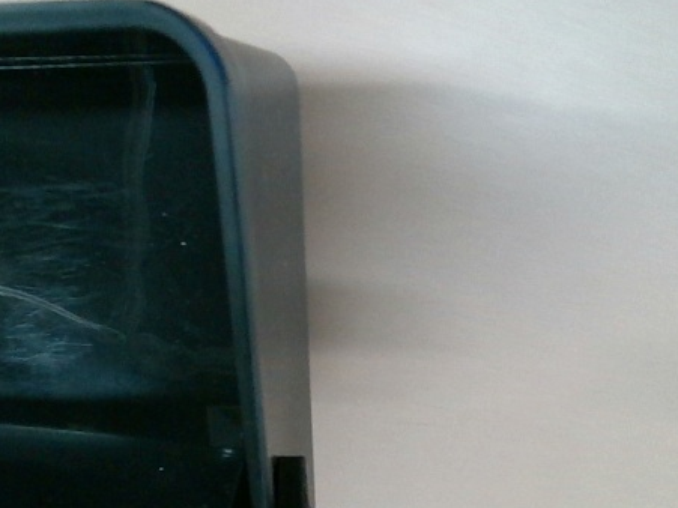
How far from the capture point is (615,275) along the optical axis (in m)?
0.257

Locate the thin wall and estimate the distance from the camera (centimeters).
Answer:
(257, 214), 10.0 centimeters

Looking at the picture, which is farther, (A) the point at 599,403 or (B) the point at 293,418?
(A) the point at 599,403

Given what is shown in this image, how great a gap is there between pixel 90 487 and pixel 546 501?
0.219m

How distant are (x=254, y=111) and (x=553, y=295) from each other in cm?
20.2

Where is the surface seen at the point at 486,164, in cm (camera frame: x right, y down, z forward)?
(6.1, -3.7, 24.7)

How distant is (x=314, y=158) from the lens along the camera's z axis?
9.90 inches

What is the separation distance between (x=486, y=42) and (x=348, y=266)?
108mm

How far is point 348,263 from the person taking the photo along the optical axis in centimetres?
26.5

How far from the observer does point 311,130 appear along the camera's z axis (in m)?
0.248

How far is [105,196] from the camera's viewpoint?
0.206 metres

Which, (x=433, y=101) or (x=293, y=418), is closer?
(x=293, y=418)

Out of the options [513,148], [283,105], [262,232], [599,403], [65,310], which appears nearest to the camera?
[262,232]

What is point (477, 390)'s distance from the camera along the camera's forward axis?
0.278m

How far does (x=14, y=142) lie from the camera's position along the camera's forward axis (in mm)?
200

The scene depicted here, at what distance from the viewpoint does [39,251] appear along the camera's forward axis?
0.215 meters

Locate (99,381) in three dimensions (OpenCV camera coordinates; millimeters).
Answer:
(-98, 52, 233)

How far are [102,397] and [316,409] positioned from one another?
0.337 ft
